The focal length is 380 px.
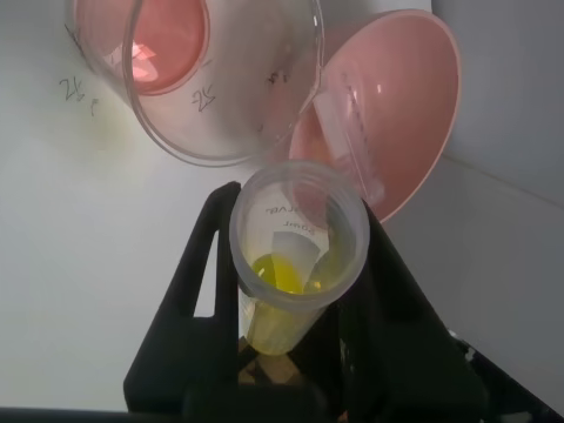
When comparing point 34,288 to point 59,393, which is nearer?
point 34,288

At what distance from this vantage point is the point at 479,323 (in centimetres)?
62.1

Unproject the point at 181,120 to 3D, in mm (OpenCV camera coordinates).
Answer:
(-65, -59, 244)

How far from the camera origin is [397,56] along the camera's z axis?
0.272 metres

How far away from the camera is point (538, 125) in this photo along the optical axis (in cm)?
33.4

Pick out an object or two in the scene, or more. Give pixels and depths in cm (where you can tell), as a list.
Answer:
- pink bowl (395, 112): 30.6 cm
- beaker (202, 76)
- clear empty tube (351, 133)

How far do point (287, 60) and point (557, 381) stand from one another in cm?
57.5

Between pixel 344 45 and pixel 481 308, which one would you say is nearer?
pixel 344 45

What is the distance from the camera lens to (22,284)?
23.3 cm

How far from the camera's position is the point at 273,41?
0.254 meters

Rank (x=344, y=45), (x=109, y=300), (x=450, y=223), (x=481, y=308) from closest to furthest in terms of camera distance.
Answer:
(x=344, y=45) → (x=109, y=300) → (x=450, y=223) → (x=481, y=308)

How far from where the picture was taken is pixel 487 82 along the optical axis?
1.124 feet

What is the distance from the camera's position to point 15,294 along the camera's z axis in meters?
0.234

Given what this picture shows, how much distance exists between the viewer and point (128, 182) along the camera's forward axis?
0.796 feet

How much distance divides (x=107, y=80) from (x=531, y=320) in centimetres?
55.7

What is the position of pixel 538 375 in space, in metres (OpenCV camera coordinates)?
(0.370, 0.237, 0.575)

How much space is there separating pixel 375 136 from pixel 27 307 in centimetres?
28.7

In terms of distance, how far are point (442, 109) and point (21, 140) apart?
276 millimetres
